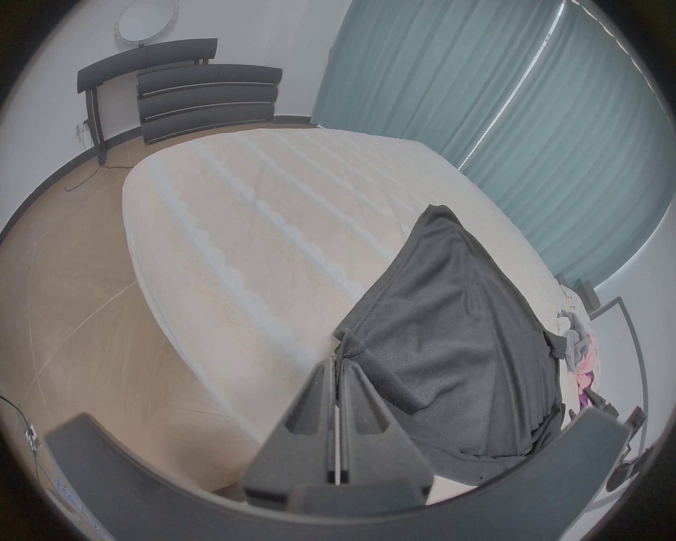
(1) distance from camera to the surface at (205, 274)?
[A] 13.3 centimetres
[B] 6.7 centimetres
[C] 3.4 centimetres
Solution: A
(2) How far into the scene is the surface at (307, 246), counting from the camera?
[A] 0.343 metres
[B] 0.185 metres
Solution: B
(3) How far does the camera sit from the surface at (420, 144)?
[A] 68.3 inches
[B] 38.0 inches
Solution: B
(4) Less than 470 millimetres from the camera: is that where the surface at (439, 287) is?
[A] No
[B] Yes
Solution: B
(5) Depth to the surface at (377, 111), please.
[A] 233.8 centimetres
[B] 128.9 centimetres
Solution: B
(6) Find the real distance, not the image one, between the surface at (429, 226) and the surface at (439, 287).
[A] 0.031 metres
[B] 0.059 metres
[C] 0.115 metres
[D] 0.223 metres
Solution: C
